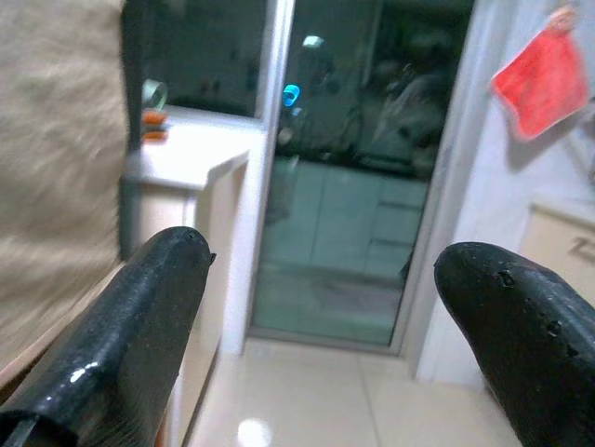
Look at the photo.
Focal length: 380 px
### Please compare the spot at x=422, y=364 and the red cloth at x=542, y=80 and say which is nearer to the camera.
the red cloth at x=542, y=80

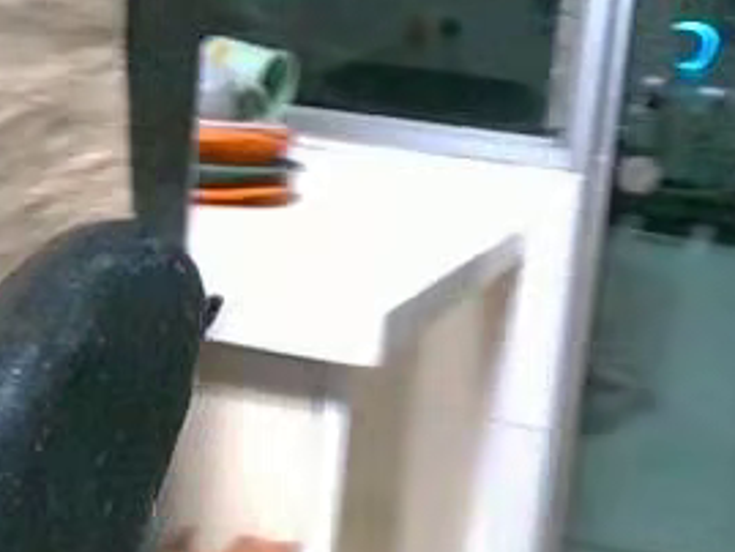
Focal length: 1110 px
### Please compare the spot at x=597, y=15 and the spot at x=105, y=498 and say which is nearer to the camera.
the spot at x=105, y=498

